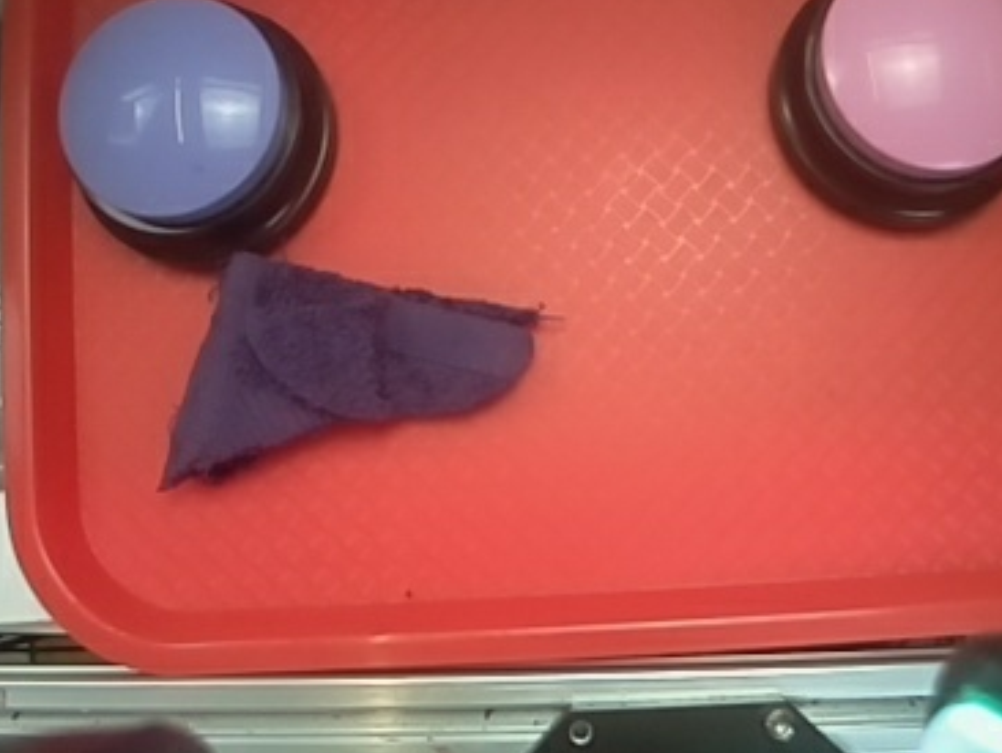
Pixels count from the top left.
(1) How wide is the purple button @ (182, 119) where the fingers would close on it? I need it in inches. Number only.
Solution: 2.8
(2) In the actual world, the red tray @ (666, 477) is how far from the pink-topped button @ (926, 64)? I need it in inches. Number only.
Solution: 5.7
